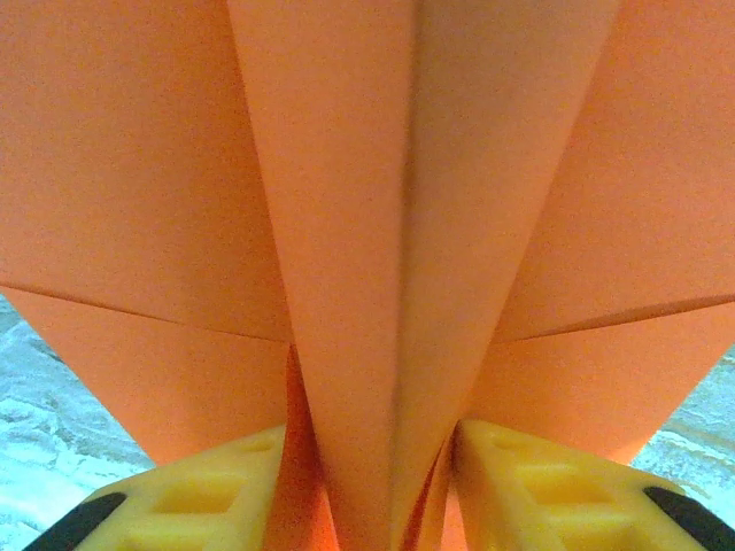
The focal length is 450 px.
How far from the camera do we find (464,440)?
0.271ft

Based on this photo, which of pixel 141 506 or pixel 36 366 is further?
pixel 36 366

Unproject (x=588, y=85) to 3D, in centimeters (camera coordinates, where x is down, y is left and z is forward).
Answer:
(-2.9, -3.3, 6.8)

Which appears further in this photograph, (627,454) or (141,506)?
(627,454)

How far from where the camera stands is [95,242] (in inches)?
3.15

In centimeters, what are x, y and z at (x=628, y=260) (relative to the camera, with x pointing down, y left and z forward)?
(-0.3, -4.4, 7.7)

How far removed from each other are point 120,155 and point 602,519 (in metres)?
0.090

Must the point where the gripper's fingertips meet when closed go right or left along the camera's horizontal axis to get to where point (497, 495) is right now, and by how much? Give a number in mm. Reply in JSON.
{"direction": "right", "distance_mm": 16}

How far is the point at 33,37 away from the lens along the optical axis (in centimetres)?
6.8

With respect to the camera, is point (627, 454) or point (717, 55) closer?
point (717, 55)

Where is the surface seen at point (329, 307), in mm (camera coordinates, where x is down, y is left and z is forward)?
(5, 7, 67)

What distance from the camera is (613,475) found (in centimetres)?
6.6

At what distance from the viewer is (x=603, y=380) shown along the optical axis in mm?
84

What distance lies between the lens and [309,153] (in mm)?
60

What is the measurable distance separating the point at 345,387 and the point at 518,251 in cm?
3.6

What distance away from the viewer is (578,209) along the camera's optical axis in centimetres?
7.4

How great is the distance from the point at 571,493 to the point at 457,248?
0.141ft

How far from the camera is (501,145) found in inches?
2.47

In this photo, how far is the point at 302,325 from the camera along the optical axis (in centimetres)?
7.2

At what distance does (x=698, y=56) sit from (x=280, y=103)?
0.061m

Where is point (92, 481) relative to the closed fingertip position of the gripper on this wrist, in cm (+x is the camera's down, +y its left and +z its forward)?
(1.0, 6.2, 0.4)

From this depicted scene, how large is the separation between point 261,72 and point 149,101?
2.3 centimetres

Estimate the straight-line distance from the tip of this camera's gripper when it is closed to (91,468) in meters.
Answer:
0.062

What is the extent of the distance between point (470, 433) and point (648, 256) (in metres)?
0.044
